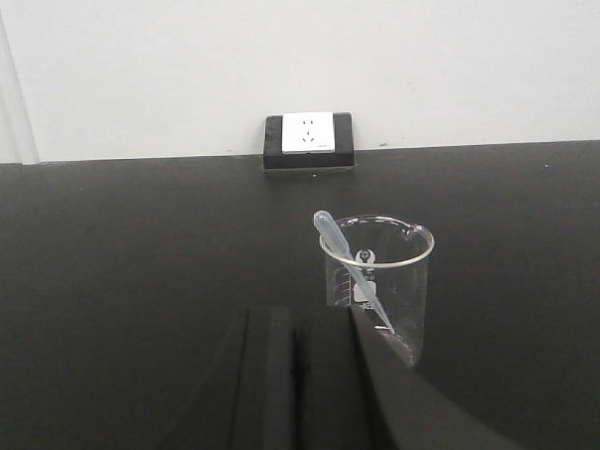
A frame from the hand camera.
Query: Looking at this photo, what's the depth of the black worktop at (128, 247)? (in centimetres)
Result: 55.9
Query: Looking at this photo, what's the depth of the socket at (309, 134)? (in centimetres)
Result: 80.5
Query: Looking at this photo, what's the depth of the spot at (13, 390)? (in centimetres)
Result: 35.6
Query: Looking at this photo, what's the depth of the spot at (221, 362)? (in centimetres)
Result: 9.4
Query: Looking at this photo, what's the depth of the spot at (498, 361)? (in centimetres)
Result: 35.7
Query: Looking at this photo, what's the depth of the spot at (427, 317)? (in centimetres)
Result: 40.7
